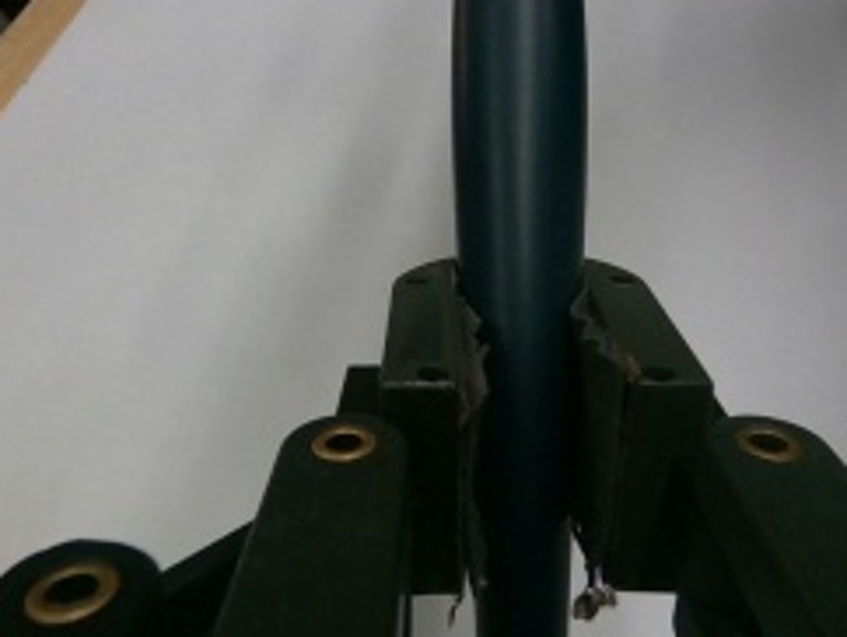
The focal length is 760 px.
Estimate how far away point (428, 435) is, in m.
0.076
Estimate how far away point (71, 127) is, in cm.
39.0
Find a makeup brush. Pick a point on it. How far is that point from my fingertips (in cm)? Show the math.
Where the fingertips would meet: pixel (505, 352), depth: about 11.4 cm
Makeup brush: pixel (523, 145), depth: about 9.0 cm
Ahead = object depth - fingertip depth = 9.0 - 11.4 = -2.4 cm
Right of the fingertips: about 0.0 cm
Down from the fingertips: about -2.6 cm
Straight-line distance = sqrt(ahead^2 + right^2 + down^2) = sqrt((-2.4)^2 + 0.0^2 + (-2.6)^2) = 3.5 cm
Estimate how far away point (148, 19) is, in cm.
44.3
